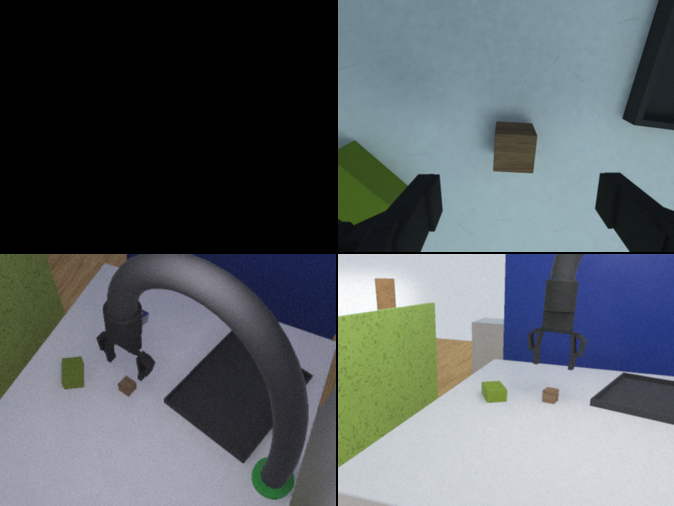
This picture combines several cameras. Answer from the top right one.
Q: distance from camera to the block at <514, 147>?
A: 6.4 in.
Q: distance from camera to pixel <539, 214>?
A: 8.6 in.
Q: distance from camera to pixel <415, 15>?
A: 6.4 in.
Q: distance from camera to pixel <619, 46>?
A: 6.7 in.
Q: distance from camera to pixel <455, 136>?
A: 7.6 in.
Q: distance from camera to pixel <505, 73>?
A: 6.9 in.
